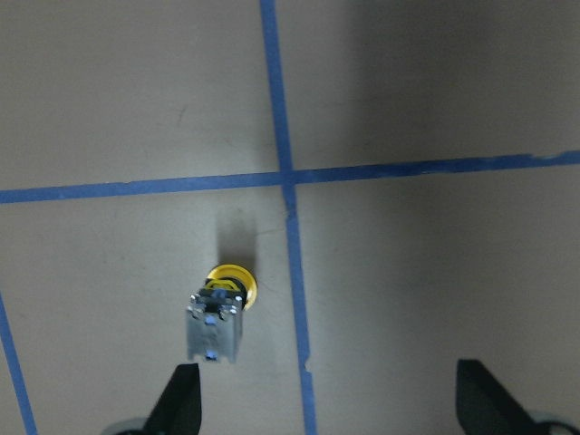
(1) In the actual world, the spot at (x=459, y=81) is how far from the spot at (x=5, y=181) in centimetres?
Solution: 33.8
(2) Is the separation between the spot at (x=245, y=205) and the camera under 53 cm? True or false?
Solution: True.
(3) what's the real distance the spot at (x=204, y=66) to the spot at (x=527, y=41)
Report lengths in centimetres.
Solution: 22.2
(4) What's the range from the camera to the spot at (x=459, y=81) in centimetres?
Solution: 29.2
